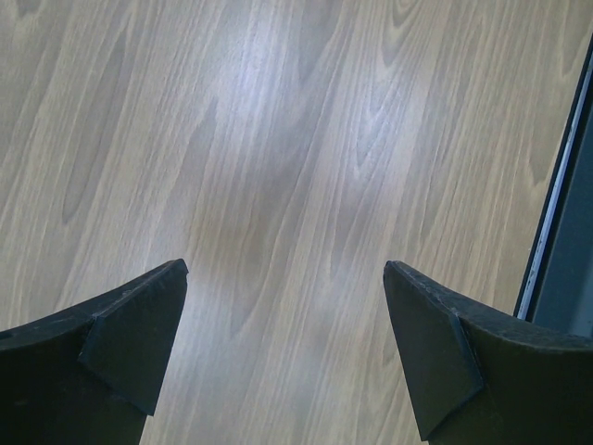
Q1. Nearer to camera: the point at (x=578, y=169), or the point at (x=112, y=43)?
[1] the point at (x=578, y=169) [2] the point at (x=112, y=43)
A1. 2

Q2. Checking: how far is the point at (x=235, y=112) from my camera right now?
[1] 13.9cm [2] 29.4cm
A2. 2

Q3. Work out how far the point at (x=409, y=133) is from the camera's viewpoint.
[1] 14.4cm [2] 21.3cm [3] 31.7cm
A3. 3

